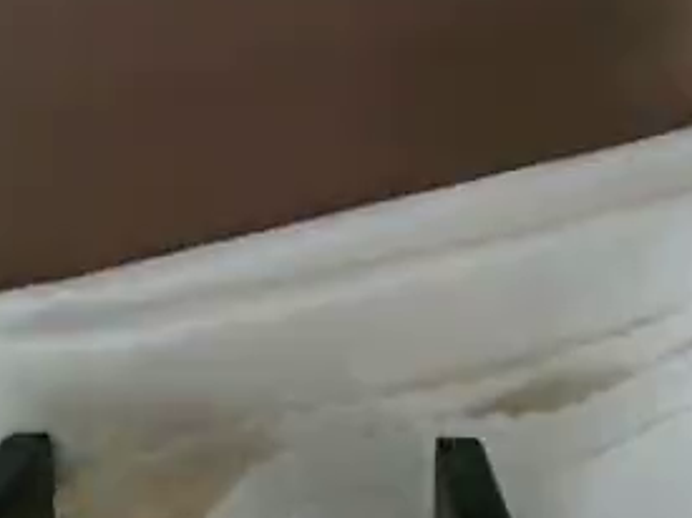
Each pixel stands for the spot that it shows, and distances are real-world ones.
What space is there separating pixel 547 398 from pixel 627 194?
4.0cm

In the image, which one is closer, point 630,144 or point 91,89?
point 91,89

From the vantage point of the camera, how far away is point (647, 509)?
0.196 metres

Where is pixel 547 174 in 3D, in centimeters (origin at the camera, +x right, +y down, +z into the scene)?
(3.7, -1.6, 18.1)

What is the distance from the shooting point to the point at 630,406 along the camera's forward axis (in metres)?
0.189

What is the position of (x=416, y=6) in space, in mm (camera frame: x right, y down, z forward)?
(12, -44, 168)

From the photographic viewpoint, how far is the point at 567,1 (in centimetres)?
17.7

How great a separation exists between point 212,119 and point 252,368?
4.3 centimetres

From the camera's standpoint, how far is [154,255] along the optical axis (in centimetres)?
17.1

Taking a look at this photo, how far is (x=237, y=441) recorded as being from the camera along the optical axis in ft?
0.571

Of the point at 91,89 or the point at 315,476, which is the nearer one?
the point at 91,89

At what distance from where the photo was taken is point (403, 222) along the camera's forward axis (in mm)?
175

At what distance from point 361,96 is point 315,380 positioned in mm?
51

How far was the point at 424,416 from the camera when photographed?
181mm

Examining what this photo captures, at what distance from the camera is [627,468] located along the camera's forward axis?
19.2 cm

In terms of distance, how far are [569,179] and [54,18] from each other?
9.6cm

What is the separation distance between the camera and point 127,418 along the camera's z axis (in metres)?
0.168

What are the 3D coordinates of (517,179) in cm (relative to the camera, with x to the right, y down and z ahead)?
(3.1, -1.5, 18.0)

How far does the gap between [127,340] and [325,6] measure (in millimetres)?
66

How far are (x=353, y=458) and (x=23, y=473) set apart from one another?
0.063 metres
